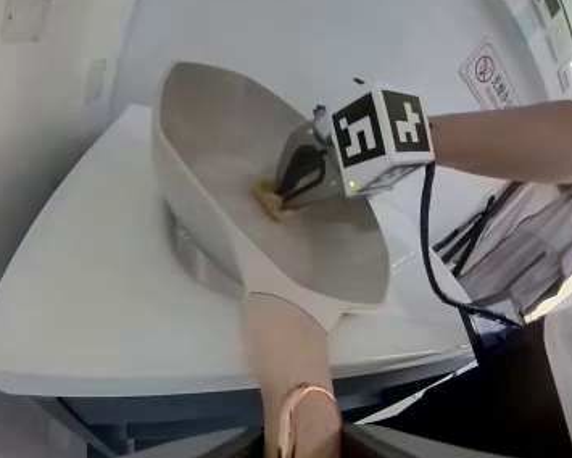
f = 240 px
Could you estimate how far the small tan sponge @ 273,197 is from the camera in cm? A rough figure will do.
Roughly 34 cm
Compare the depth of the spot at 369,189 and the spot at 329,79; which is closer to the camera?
The spot at 369,189
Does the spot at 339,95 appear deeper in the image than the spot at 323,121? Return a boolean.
True
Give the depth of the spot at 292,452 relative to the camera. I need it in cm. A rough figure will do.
Roughly 7 cm
